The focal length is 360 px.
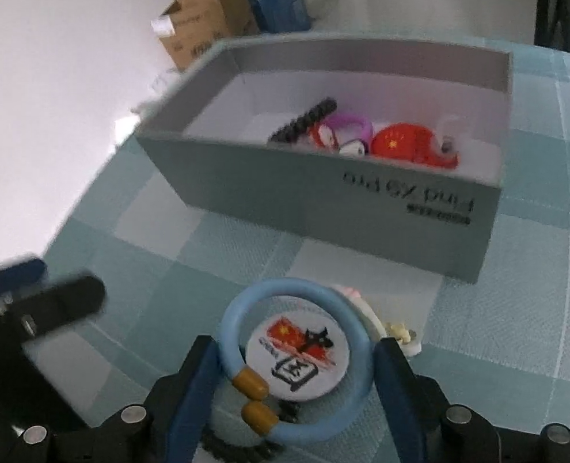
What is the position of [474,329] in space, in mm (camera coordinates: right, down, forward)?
(77, 39, 127)

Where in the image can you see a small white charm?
(397,333)

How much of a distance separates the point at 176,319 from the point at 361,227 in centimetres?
10.5

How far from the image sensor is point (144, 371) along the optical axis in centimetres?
16.3

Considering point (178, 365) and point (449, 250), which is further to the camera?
point (178, 365)

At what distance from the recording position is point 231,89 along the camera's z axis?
0.233 m

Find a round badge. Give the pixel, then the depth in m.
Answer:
[297,357], 0.130 m

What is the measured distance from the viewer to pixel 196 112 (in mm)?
213

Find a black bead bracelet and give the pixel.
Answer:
[240, 452]

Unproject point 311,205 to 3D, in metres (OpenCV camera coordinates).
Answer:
(0.011, -0.011, 0.152)

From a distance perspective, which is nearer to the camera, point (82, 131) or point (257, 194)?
point (257, 194)

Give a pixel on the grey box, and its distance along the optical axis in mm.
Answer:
(346, 210), 142 mm

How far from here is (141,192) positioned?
250mm

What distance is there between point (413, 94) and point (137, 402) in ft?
0.728

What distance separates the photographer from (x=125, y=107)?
100.1 centimetres

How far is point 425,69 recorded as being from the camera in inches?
6.52

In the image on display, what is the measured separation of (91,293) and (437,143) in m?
0.179

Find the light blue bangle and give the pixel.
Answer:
[349,313]

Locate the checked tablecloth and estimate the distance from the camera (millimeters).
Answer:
[547,330], 113 millimeters

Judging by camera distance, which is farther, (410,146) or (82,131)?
(82,131)

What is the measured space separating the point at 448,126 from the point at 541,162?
2.32 inches

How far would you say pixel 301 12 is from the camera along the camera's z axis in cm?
118.0

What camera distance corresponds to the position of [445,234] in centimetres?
12.2
